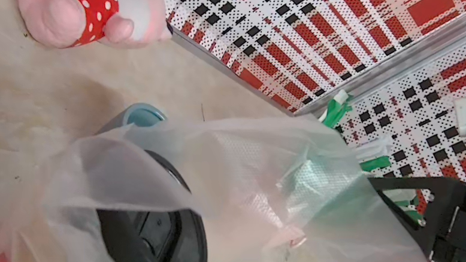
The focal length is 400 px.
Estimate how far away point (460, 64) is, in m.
0.788
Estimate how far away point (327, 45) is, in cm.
81.7
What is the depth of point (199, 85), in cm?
65.2
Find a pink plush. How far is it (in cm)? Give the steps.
Position in the image: (107, 8)
Endpoints: (18, 2), (164, 2)
Size in the image = 164 - 18 = 146 px
Real size: about 16.4 cm
Depth = focal length * real size / size in the image = 400 * 16.4 / 146 = 44.9 cm
